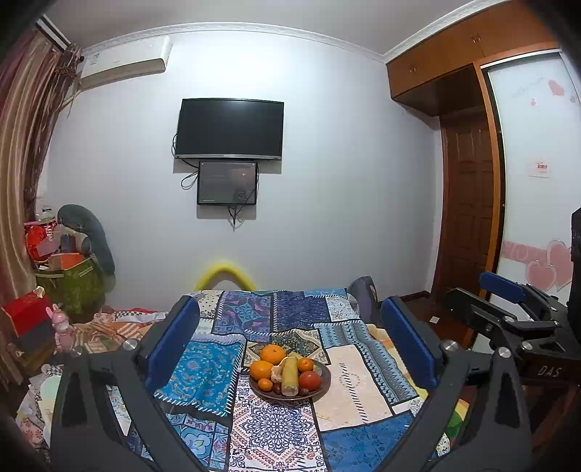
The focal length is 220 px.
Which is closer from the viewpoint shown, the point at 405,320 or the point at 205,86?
the point at 405,320

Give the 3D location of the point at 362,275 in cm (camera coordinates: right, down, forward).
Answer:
(63.1, 36.8, 187.4)

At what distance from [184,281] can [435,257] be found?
241.7 centimetres

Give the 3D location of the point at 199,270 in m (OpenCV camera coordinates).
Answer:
(-0.657, 0.262, 1.488)

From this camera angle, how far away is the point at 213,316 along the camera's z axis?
689mm

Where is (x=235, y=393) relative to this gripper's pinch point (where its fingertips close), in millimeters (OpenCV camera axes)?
(-125, 322, 263)

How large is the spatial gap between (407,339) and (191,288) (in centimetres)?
162.5

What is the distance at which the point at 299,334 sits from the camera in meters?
0.67

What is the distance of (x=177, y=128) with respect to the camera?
1.24 metres

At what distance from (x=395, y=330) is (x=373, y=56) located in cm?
244.3

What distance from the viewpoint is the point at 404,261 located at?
6.574 ft

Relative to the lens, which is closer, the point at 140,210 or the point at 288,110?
the point at 140,210

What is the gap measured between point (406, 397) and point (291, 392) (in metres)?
0.27

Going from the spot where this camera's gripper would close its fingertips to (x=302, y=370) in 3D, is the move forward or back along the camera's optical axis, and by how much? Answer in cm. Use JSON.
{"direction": "forward", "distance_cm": 31.4}

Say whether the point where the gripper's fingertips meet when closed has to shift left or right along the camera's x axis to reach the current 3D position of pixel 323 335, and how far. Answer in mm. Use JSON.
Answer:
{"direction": "right", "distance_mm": 106}

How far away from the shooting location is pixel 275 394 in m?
0.40

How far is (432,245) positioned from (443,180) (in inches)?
28.32

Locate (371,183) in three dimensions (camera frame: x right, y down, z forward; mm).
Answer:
(671, -421, 1760)

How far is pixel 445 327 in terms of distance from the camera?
5.087 ft

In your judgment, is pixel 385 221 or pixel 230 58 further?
pixel 385 221

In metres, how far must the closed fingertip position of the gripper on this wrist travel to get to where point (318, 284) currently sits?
1.69

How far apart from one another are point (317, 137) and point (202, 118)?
85.3cm

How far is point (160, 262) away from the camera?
1395 mm

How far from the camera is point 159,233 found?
1373mm

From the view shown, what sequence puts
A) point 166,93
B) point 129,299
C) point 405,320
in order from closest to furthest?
1. point 405,320
2. point 166,93
3. point 129,299

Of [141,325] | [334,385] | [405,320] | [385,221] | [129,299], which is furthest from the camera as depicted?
[385,221]

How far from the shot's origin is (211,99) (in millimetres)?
1266
